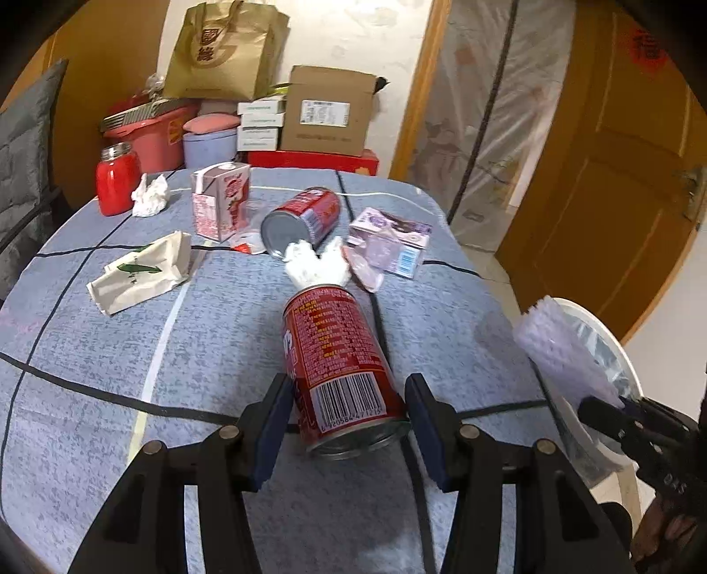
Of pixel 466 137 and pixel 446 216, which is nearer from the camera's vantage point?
pixel 466 137

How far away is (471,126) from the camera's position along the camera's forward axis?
983mm

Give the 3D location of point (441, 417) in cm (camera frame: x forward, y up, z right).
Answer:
(8.5, -3.8, 3.1)

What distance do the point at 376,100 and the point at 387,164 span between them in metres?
0.256

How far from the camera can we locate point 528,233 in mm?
1168

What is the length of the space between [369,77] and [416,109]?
0.255m

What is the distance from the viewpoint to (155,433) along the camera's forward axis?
0.112m

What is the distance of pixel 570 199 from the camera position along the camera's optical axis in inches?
32.38

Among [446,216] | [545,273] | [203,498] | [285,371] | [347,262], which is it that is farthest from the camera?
[446,216]

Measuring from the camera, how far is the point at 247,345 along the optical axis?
0.170 metres

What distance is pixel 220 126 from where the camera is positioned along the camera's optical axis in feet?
1.962

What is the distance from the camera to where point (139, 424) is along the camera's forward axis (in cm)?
11.2

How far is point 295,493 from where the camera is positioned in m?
0.110

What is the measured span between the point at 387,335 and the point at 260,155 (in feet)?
2.404

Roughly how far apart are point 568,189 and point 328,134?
3.455 feet

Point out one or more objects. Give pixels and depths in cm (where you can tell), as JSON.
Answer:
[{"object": "red can", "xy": [338, 367], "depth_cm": 11.3}, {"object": "purple carton", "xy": [389, 243], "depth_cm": 23.4}, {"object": "blue tablecloth", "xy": [89, 345]}, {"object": "paper wrapper", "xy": [142, 272], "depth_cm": 16.1}, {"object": "red jar", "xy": [116, 179]}, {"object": "pink juice carton", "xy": [221, 201], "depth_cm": 22.1}]

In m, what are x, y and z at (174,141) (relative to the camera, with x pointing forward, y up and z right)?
(0.583, 0.513, -0.538)

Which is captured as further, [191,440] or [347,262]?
[347,262]
